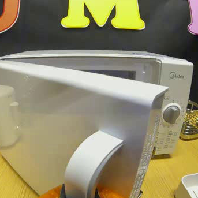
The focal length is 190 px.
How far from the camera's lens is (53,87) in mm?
148

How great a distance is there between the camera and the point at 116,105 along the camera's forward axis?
0.114m

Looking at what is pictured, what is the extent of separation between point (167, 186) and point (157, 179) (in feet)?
0.085

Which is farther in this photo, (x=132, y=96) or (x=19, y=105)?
(x=19, y=105)

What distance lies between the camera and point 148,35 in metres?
0.703

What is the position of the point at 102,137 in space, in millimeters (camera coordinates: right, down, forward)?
(3, 29, 119)

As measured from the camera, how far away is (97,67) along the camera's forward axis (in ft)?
1.057

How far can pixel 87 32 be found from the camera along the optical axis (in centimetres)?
67.1

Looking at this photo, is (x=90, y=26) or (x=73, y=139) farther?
(x=90, y=26)

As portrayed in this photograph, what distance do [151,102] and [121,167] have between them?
0.188ft

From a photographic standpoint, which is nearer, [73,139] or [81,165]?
[81,165]

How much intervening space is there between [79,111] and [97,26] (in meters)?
0.632

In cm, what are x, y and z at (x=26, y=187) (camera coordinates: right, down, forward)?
(-12.6, 18.0, 27.6)

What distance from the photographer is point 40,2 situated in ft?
1.980

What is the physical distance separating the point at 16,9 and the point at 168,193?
0.801m

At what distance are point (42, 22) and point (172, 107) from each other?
1.900 feet

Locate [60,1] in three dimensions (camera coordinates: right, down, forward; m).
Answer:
(-0.140, -0.436, 0.619)

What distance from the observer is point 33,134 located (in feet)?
0.621

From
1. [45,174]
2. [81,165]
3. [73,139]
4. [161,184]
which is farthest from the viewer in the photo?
[161,184]

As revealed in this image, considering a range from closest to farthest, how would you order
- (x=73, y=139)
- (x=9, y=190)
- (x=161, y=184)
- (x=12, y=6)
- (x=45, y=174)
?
(x=73, y=139) → (x=45, y=174) → (x=9, y=190) → (x=161, y=184) → (x=12, y=6)

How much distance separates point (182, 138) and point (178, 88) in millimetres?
226

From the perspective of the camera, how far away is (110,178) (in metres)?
0.129

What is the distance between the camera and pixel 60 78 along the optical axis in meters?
0.142
